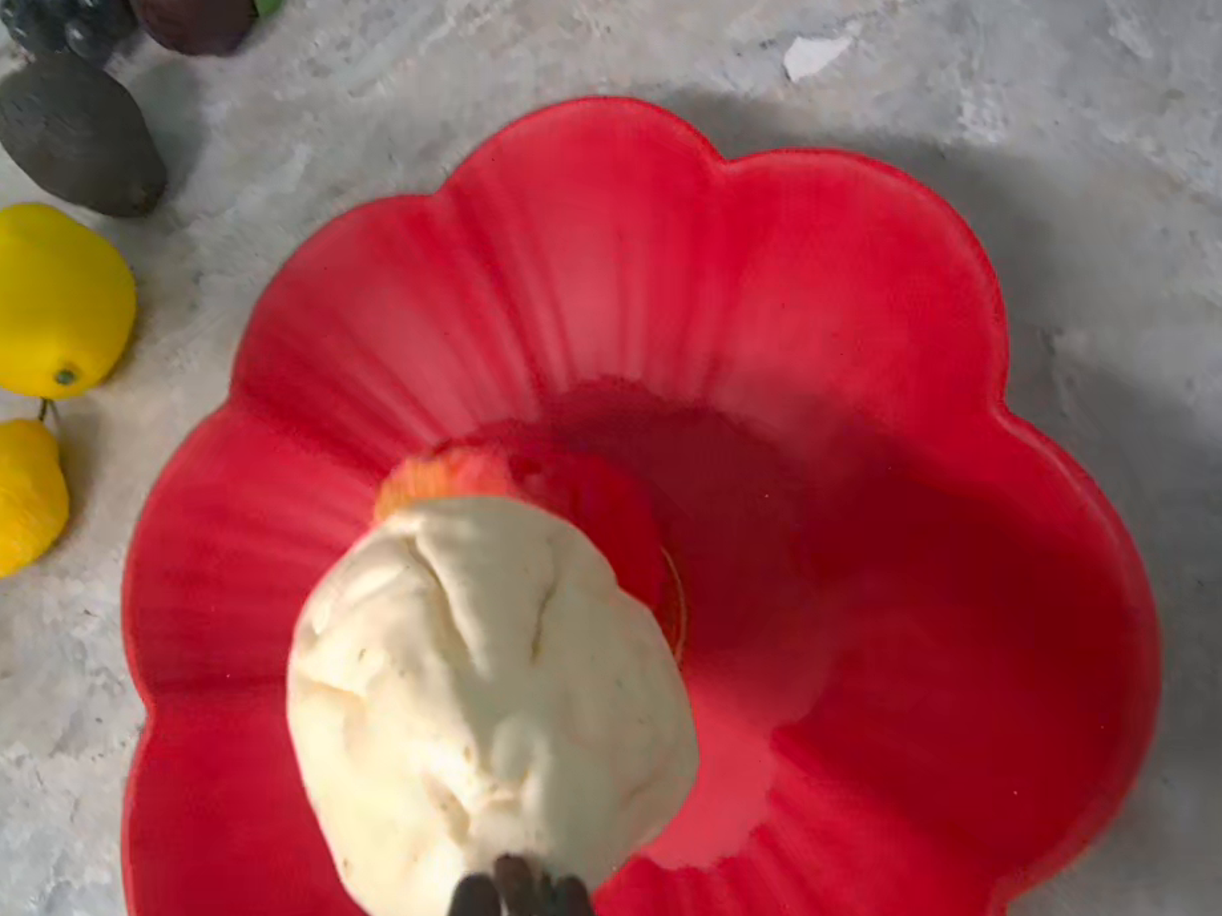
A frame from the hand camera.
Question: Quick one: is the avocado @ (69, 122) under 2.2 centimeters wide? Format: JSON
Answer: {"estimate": false}

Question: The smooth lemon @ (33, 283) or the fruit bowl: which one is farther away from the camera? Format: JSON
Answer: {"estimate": "smooth lemon"}

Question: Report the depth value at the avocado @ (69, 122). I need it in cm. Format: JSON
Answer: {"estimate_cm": 37.4}

